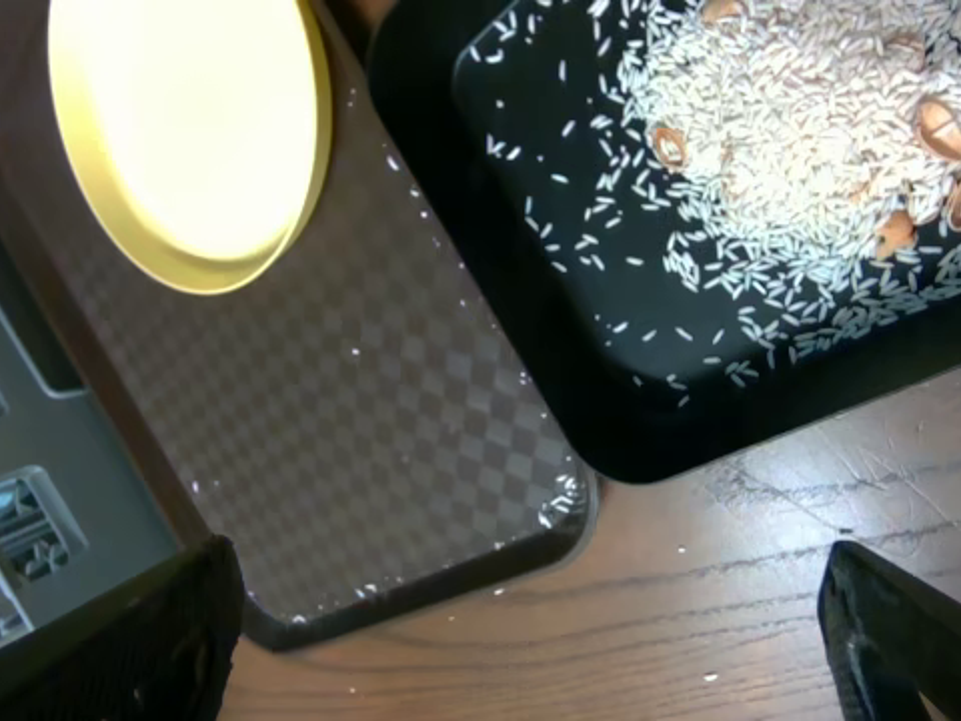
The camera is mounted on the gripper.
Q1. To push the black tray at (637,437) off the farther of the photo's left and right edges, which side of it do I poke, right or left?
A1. Right.

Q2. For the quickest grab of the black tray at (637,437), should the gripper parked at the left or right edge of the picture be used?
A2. Right.

